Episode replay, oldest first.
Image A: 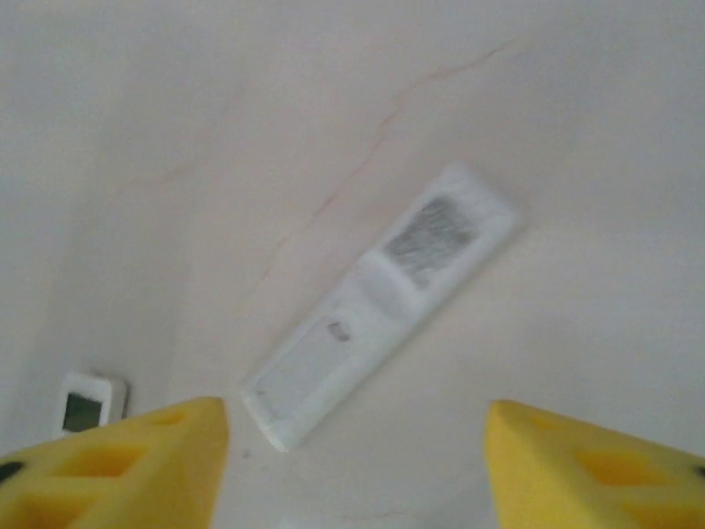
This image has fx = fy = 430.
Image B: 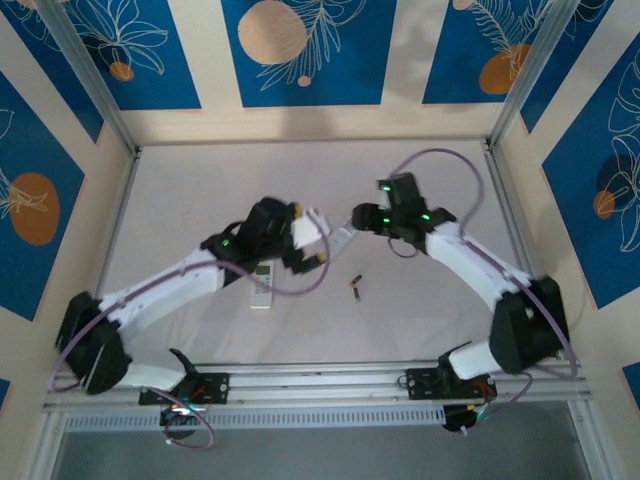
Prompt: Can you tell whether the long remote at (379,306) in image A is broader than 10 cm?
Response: No

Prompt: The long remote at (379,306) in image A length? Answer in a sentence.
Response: The overall length of the long remote at (379,306) in image A works out to 18 cm.

